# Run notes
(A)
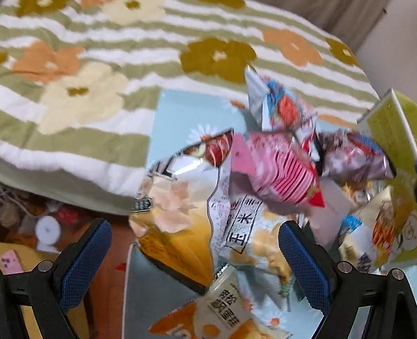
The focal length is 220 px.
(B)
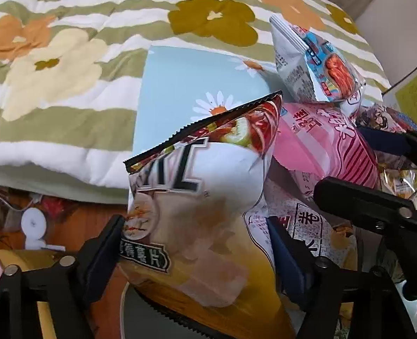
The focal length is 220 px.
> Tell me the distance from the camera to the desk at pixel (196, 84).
About 199 millimeters from the camera.
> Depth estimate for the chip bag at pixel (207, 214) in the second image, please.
Maybe 89 millimeters.
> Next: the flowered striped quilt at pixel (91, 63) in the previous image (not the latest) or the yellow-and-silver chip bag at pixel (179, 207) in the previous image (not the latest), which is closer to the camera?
Going with the yellow-and-silver chip bag.
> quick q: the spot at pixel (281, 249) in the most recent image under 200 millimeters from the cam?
yes
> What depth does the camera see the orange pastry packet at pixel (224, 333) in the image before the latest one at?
152 millimeters or so.
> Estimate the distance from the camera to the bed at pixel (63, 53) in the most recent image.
343 millimeters, roughly.
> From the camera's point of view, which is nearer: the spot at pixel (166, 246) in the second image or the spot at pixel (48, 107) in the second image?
The closer one is the spot at pixel (166, 246) in the second image.
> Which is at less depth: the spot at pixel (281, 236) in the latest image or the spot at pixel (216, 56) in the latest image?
The spot at pixel (281, 236) in the latest image sits closer.
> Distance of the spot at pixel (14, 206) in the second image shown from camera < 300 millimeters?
no
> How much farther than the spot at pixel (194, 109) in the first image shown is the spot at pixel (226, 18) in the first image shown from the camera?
The spot at pixel (226, 18) in the first image shown is farther by 479 millimeters.
